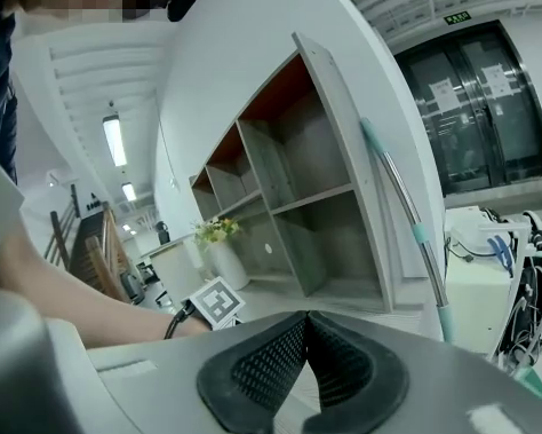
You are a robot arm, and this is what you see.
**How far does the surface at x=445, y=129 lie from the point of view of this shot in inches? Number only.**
62.2

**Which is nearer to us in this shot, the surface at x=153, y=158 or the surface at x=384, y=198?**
surface at x=384, y=198

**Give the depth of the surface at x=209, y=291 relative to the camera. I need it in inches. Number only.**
10.2

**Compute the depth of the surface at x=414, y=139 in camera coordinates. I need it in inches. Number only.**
10.2

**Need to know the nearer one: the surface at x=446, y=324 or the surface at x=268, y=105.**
surface at x=446, y=324

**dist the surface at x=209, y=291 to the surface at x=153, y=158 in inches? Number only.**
130.0

